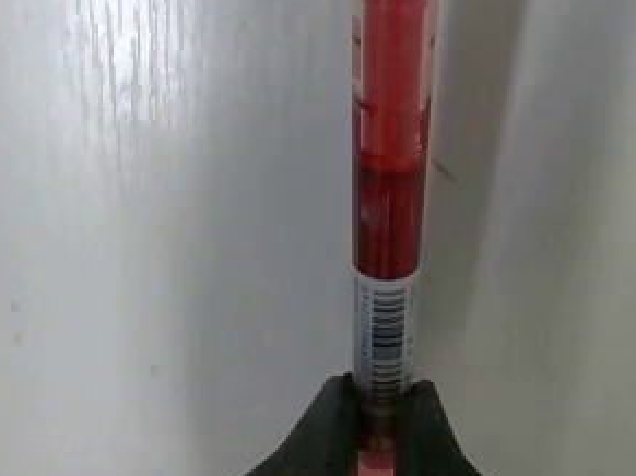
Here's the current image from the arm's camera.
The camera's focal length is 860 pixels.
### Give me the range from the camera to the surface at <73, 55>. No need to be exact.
143 millimetres.

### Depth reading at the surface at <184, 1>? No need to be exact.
133 millimetres.

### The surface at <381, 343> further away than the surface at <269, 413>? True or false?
False.

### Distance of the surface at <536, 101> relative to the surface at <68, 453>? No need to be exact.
131 millimetres.

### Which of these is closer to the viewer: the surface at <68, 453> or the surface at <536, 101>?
The surface at <536, 101>.

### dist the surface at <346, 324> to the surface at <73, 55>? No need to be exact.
65 millimetres.

